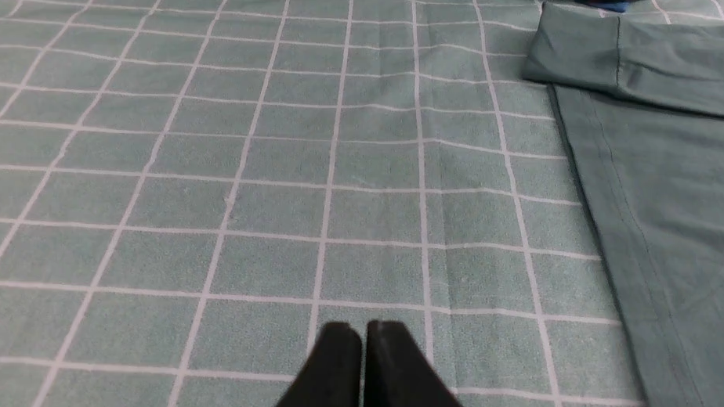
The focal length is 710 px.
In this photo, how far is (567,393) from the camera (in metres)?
0.273

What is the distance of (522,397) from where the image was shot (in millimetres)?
270

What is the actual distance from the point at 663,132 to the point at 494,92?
0.100 meters

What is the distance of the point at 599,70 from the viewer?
45.4 cm

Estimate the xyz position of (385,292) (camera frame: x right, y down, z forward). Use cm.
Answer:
(1.0, 3.9, 30.8)

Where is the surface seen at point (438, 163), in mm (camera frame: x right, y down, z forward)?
(41, -22, 381)

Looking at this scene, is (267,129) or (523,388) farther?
(267,129)

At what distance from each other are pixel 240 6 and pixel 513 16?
20.3 cm

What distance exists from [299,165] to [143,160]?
0.082 meters

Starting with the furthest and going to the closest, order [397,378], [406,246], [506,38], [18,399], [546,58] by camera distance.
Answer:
[506,38] → [546,58] → [406,246] → [18,399] → [397,378]

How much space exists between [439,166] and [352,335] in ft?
0.909

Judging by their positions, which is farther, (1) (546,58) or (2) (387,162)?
(1) (546,58)

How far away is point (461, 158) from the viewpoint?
38.5 cm

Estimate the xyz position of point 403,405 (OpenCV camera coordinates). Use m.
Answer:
(0.005, 0.025, 0.088)

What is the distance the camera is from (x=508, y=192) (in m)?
0.365

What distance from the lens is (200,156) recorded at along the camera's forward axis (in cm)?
37.7

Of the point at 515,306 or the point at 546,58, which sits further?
the point at 546,58

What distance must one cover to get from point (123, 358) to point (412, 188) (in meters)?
0.163

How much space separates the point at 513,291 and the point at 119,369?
0.166 m

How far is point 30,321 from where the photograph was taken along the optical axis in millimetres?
286

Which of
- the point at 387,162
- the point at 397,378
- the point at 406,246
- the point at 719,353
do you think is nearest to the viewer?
the point at 397,378

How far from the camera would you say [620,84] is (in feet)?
1.459

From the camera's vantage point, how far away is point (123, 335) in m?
0.283
